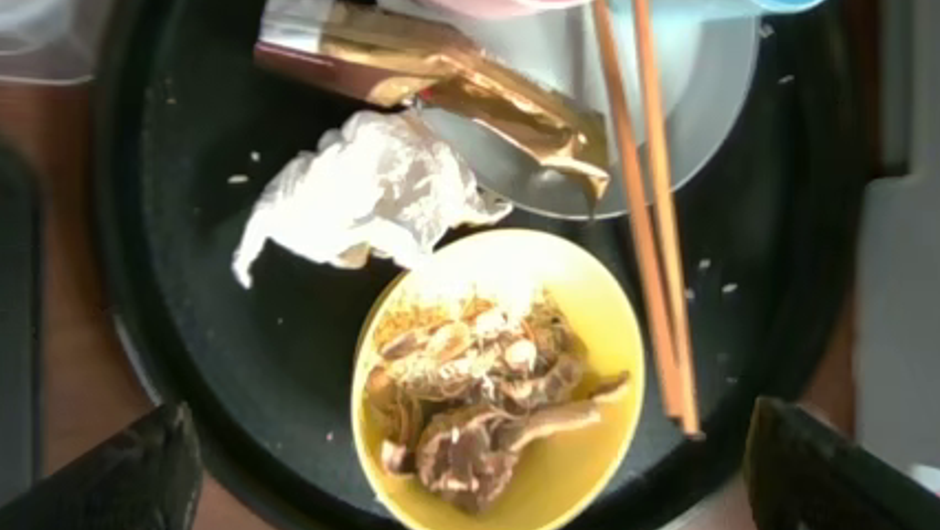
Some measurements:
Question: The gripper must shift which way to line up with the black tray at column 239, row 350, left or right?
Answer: left

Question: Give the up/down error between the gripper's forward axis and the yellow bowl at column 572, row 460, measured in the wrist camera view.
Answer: down 160 millimetres

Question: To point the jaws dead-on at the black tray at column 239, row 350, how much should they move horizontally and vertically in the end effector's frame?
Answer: left 91 millimetres; down 106 millimetres

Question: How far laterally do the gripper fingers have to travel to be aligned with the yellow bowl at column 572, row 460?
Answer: right 40 millimetres

